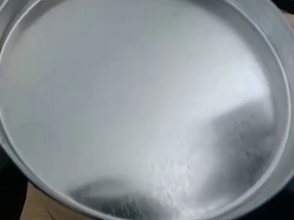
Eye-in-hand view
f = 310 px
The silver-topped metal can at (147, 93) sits 7.8 cm from the camera.
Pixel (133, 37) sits 8.5 cm from the camera.
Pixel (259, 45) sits 8.1 cm from the camera.
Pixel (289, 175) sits 6.9 cm from the camera.
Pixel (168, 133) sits 7.4 cm from the camera.
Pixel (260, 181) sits 7.1 cm from the camera.
